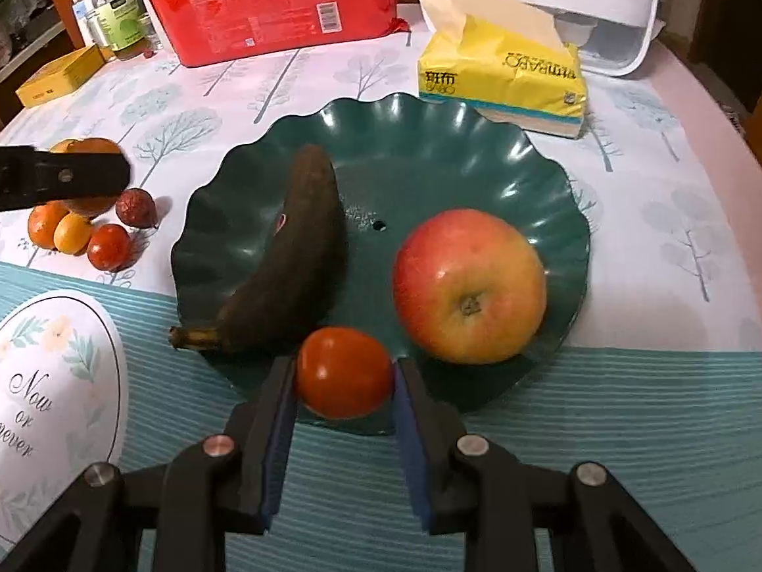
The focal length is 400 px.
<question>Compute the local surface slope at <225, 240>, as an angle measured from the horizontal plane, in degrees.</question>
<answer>25 deg</answer>
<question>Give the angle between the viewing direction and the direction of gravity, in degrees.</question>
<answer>33 deg</answer>
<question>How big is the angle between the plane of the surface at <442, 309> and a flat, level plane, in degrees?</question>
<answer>42 deg</answer>
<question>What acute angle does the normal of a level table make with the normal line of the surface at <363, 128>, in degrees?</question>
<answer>27 deg</answer>
